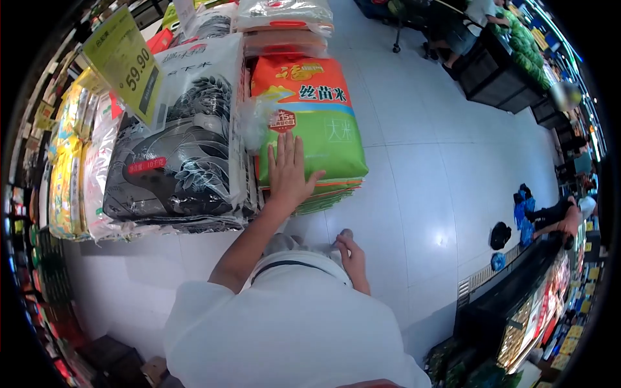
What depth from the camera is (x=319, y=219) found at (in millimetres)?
1508

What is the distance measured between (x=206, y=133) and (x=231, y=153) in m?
0.055

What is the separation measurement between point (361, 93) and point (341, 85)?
1432 mm

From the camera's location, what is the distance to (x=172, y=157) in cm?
25.3

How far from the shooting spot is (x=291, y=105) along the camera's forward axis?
454mm

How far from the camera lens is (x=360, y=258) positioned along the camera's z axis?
0.525 metres

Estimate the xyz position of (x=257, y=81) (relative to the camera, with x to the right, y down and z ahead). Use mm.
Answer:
(-149, -347, 485)

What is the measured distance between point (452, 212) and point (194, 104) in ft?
6.803

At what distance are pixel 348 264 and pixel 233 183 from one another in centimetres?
37.6

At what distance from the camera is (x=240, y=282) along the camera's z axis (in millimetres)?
379

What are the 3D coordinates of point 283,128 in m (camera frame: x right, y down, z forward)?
(-0.059, -0.170, 0.444)

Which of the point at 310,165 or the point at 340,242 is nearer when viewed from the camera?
the point at 310,165

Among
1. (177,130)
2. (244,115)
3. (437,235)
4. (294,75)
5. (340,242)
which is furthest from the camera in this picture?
(437,235)

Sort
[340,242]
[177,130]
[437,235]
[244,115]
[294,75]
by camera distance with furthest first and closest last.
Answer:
[437,235]
[340,242]
[294,75]
[244,115]
[177,130]

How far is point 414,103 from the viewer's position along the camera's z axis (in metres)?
1.648

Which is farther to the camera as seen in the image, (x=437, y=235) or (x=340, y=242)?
(x=437, y=235)

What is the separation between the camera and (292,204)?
0.433m

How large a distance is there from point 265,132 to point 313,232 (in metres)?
1.126

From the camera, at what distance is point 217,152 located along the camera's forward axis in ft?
0.911

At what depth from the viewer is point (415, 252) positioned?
1528mm

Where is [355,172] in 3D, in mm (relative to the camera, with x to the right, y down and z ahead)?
(122, -76, 505)

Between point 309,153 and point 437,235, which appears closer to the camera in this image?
point 309,153

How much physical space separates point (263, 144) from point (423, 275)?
70.52 inches
